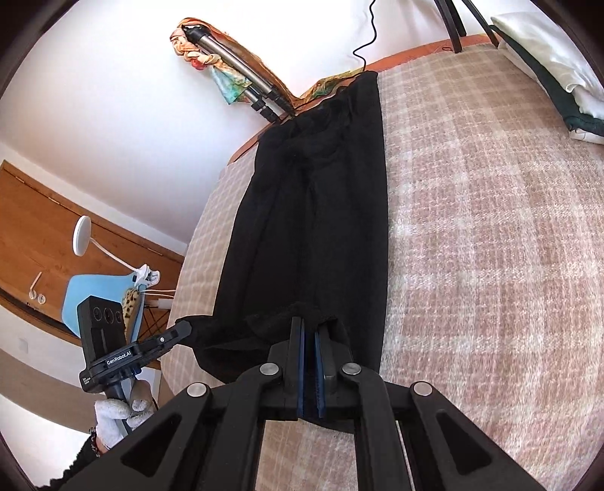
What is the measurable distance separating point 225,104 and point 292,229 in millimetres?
492

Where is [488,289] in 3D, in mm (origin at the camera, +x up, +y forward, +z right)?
(-15, 96, 101)

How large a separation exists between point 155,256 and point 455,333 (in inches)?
70.74

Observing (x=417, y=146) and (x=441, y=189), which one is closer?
(x=441, y=189)

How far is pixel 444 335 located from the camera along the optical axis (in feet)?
0.345

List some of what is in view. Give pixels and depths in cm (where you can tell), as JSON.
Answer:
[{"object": "blue chair", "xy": [85, 288]}, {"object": "colourful cloth", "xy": [227, 72], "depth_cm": 32.7}, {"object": "garment", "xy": [317, 212], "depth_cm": 20.9}]

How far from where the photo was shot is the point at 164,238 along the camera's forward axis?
1.542 m

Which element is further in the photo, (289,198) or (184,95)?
(184,95)

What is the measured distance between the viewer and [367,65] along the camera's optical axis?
30.8 cm

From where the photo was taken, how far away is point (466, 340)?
0.095 metres

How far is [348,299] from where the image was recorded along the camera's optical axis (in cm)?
15.5

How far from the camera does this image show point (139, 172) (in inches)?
31.66

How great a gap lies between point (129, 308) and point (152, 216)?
2.950 ft

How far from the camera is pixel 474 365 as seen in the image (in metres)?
0.086

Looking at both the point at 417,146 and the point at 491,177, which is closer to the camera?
the point at 491,177

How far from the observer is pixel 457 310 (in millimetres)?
106

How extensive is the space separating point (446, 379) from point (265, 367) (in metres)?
0.093

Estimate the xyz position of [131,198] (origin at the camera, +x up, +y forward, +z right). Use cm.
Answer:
(37.2, 106.6, -101.8)
